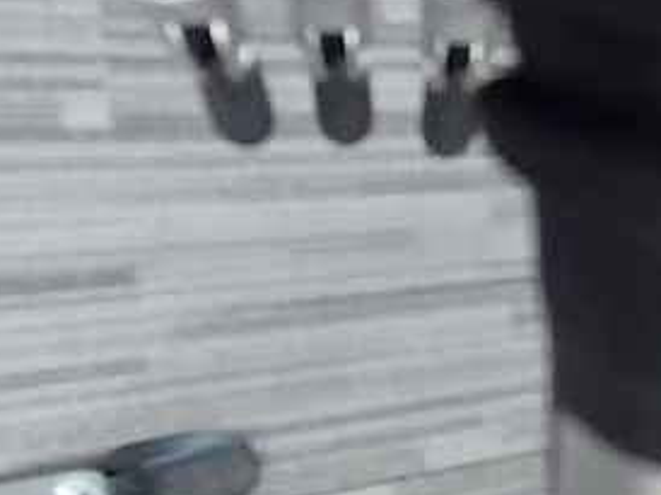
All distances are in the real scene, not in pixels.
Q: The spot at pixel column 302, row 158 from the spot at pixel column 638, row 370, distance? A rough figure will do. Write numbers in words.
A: sixty-one centimetres
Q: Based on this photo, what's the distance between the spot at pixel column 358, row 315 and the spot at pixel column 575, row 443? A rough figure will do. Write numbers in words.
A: fifty-eight centimetres
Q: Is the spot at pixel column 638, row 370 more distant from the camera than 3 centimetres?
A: yes
